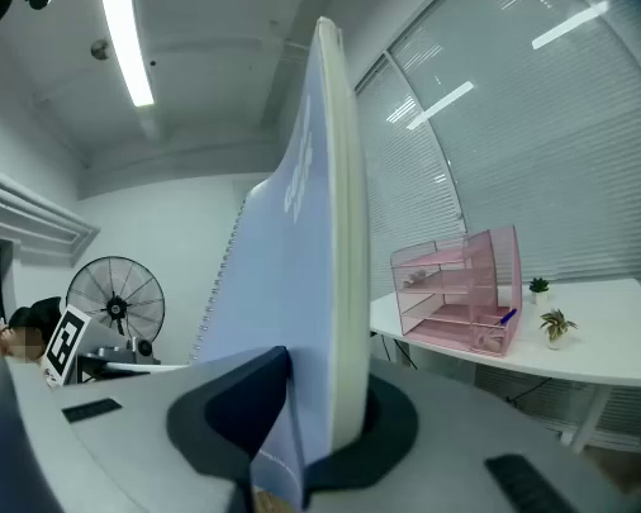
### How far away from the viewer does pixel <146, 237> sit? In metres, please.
1.807 m

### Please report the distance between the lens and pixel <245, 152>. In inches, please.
97.2 in

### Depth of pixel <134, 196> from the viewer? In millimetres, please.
1781 mm

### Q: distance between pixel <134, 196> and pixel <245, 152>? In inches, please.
66.0 in

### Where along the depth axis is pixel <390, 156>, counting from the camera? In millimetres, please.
1192 mm

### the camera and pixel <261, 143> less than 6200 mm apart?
yes

